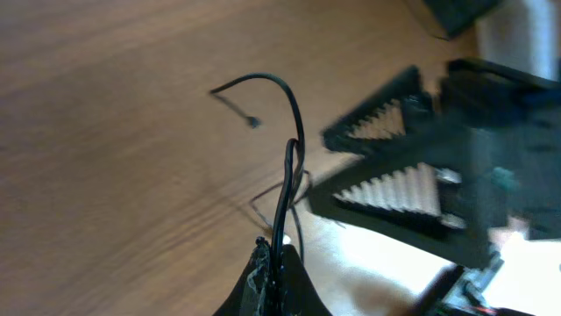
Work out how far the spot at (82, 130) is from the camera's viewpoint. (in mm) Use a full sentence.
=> The range from the camera to the spot at (82, 130) is 358 mm.
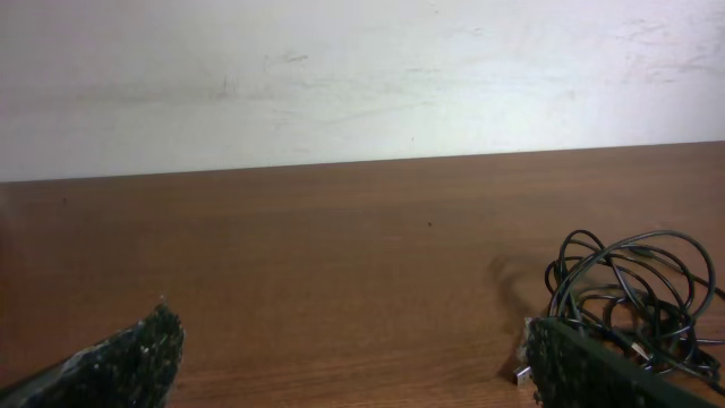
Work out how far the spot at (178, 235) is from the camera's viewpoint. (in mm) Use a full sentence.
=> The range from the camera to the spot at (178, 235) is 444 mm.
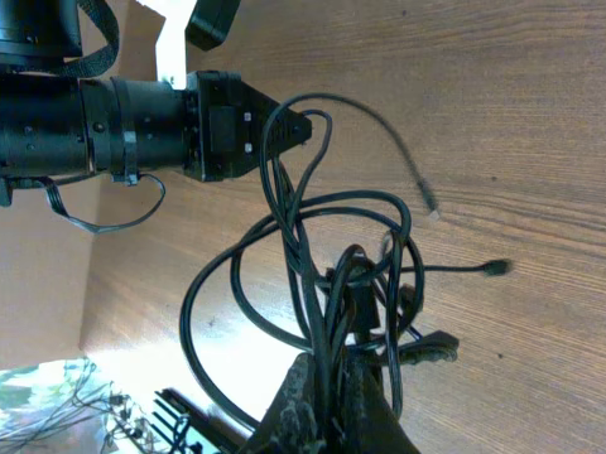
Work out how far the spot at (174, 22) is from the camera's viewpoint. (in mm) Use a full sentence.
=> The range from the camera to the spot at (174, 22) is 263 mm.
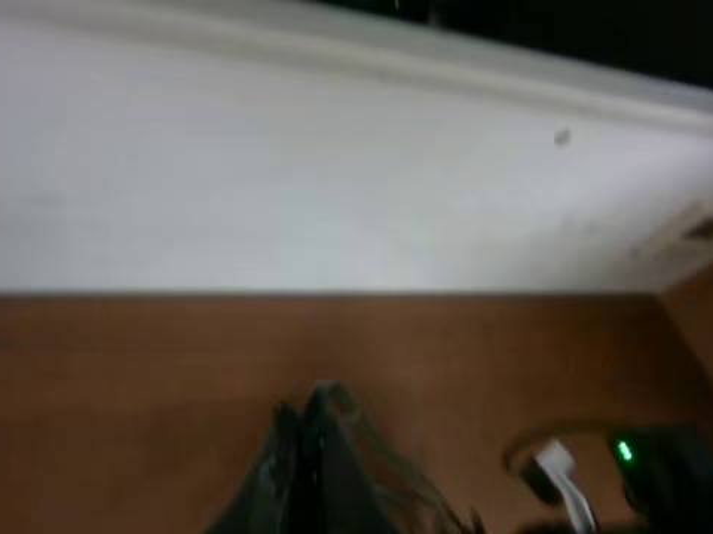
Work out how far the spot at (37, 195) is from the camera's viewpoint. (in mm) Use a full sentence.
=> The range from the camera to the spot at (37, 195) is 440 mm.
